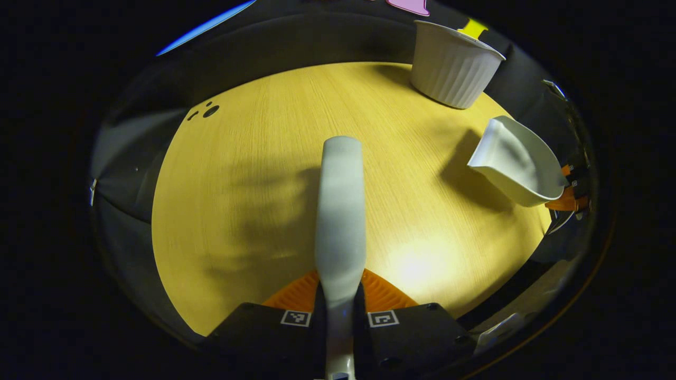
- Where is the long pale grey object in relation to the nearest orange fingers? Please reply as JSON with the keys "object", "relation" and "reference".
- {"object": "long pale grey object", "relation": "between", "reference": "nearest orange gripper fingers"}
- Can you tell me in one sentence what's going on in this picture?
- A gripper with orange fingers holds a long pale grey object in a round-edged fisheye view, with a ribbed container and a white scoop-like item off to the right.
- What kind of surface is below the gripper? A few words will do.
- A light wood-grain tabletop
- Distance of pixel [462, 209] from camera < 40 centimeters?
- yes
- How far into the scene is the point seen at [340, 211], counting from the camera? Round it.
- 11 centimeters
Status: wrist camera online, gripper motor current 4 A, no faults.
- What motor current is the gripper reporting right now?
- The gripper motor current is 4 A.
